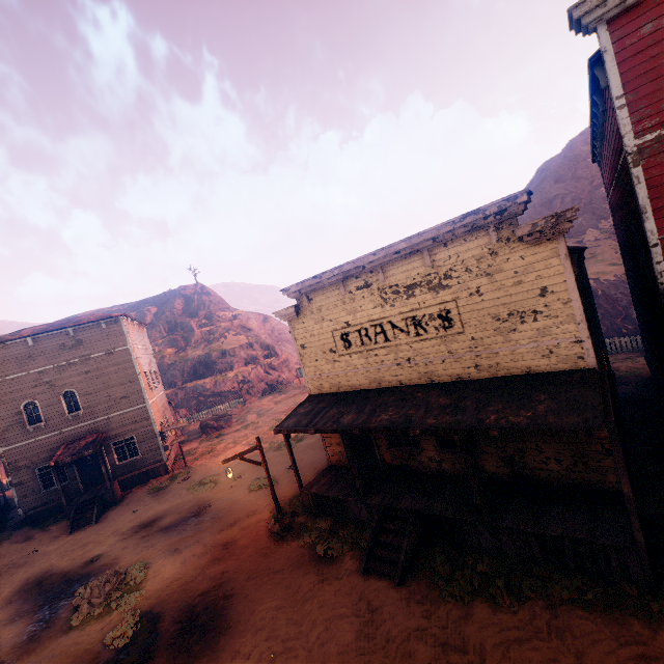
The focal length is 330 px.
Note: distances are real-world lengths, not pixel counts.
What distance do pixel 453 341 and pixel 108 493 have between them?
843 inches

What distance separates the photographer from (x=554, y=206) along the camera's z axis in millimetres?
43812

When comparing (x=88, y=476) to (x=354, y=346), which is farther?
(x=88, y=476)

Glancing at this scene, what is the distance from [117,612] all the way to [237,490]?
6866 mm

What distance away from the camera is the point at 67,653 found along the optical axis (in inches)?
377

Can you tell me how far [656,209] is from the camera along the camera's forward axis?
7082mm

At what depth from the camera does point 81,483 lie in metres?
20.6

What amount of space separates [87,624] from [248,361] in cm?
3618

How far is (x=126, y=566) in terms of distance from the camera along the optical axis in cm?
1301

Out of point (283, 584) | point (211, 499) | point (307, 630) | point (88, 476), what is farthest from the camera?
point (88, 476)

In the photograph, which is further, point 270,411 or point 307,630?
point 270,411

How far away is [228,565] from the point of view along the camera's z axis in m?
11.4

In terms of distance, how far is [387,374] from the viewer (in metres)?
11.9

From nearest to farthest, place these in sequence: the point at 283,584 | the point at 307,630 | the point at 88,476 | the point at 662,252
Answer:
the point at 662,252 < the point at 307,630 < the point at 283,584 < the point at 88,476

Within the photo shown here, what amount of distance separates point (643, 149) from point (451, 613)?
10987mm

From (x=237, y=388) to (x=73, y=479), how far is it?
20.9 meters

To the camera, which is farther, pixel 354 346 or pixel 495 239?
pixel 354 346

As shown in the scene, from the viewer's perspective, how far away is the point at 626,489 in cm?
678

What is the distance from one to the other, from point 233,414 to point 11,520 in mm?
17625

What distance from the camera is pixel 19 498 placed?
19609mm

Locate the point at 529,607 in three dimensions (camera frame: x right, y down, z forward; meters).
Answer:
(4.30, 6.00, 7.23)

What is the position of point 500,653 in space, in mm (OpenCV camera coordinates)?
(3301, 6287, 6500)

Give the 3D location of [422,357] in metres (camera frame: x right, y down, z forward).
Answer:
(2.99, 0.84, 10.95)
